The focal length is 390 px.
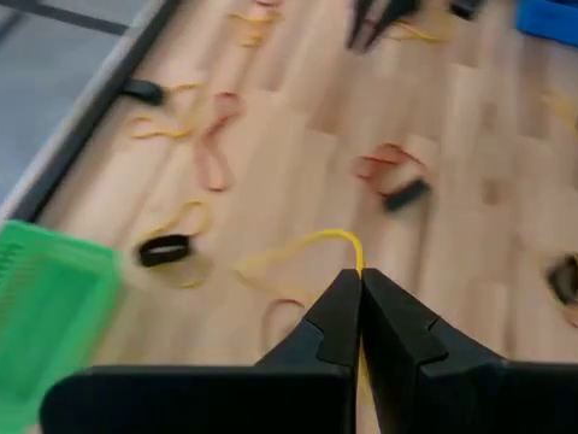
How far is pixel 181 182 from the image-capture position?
455 mm

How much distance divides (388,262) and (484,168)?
17.8cm

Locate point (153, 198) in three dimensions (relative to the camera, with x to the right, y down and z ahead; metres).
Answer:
(-0.148, -0.020, 0.447)

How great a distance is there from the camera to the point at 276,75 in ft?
1.726

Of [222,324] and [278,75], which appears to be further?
[278,75]

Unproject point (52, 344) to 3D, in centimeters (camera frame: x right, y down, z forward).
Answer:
(-21.7, 11.8, 37.9)

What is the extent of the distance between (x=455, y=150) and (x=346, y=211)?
16.6cm

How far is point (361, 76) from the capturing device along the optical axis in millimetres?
524

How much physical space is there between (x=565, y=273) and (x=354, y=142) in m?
0.276

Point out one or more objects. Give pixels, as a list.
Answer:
- yellow rubber band [300, 253]

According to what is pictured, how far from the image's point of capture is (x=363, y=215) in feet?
1.416

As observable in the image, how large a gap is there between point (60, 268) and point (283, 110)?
0.992 feet

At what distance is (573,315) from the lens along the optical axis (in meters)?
0.374

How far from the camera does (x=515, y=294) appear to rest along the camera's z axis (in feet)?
1.267

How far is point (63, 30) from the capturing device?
183.4cm

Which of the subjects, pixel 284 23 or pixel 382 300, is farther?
pixel 284 23

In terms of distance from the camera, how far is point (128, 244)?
1.390ft

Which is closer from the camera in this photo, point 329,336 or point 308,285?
point 329,336
